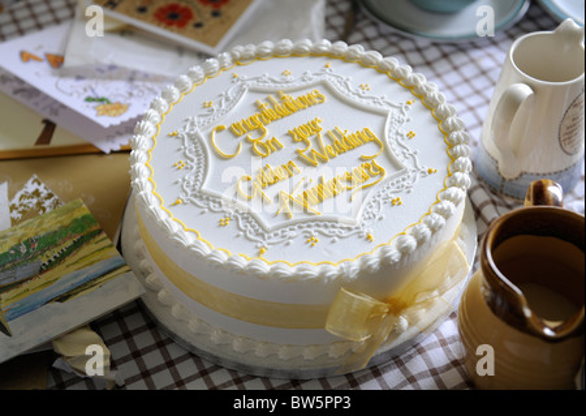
Using depth, how far is the celebration cake seen at (297, 208) from the spot at pixel (302, 47), in inches?
6.9 inches
does the spot at pixel (203, 296) sit further than 54 inches away from the lens
Yes or no?
No
Along the viewing direction, how far away is the celebration cake seen at (297, 208), in inches?
32.5 inches
depth of the cake board
Answer in inches.
32.9 inches
The spot at pixel (55, 244) or the spot at pixel (322, 21): which one is farther away from the camera?
The spot at pixel (322, 21)
I want to know how far the spot at pixel (302, 47) is from the camera. Answer in inches.
37.0 inches
